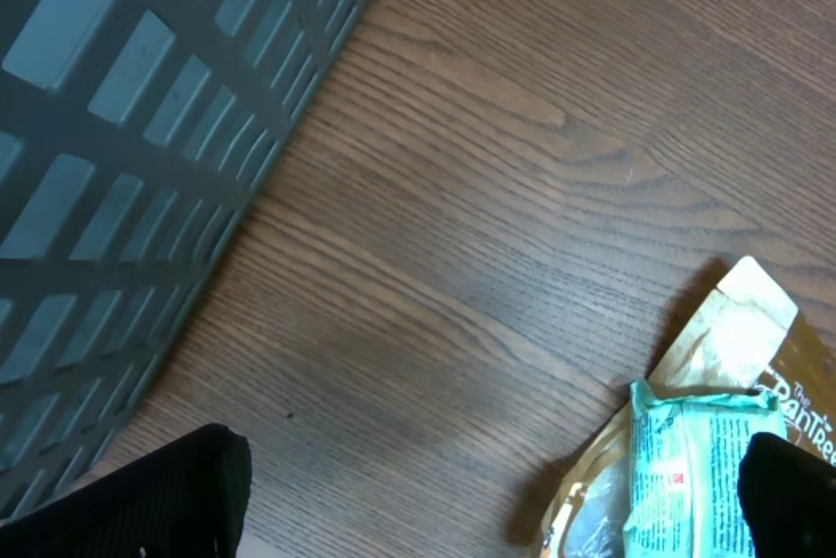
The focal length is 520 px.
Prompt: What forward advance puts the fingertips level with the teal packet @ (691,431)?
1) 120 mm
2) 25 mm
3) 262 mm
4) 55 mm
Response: 1

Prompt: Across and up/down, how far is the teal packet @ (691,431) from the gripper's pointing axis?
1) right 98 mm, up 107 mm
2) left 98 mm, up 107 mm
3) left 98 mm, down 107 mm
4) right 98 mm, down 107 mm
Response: 4

